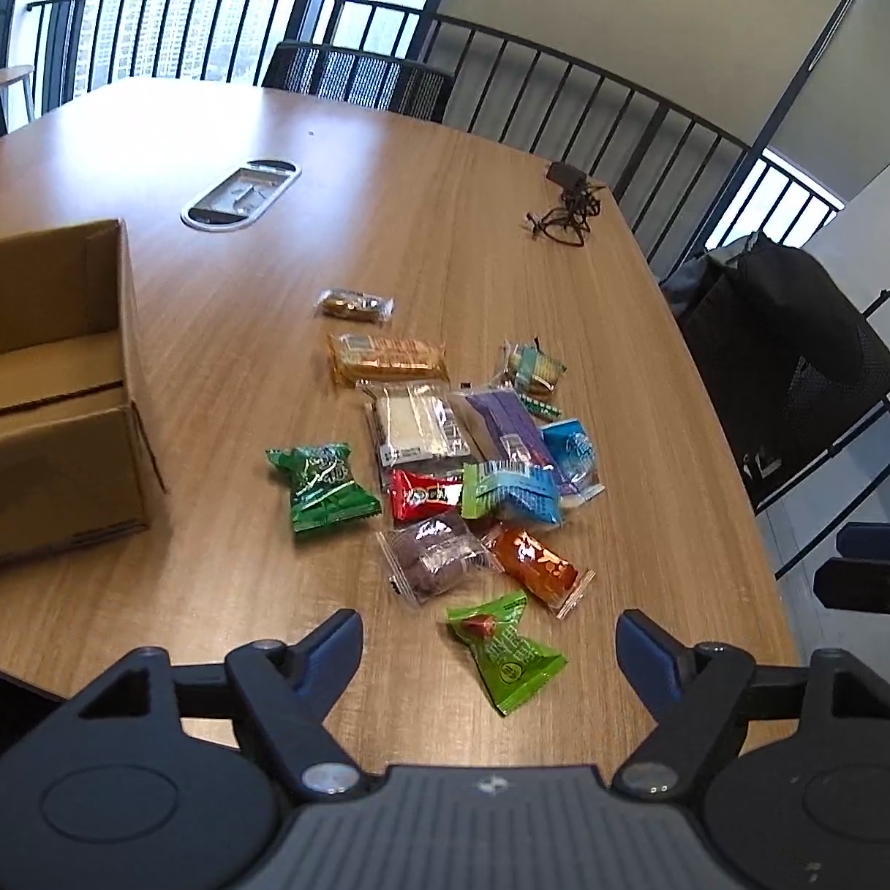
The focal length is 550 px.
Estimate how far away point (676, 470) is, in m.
0.488
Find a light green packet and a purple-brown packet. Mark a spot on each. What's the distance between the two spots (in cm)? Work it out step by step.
Light green packet: pixel (508, 651), depth ≈ 28.4 cm
Purple-brown packet: pixel (435, 560), depth ≈ 30.5 cm
Gap across the image ≈ 6.2 cm
Depth gap = 30.5 - 28.4 = 2.1 cm
Straight-line distance = sqrt(gap across the image^2 + depth gap^2) = sqrt(6.2^2 + 2.1^2) = 6.5 cm
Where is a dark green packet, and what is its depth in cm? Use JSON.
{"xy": [322, 487], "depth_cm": 30.7}
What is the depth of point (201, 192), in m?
0.524
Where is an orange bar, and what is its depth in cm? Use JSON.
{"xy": [537, 567], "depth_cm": 33.2}
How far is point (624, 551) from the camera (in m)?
0.398
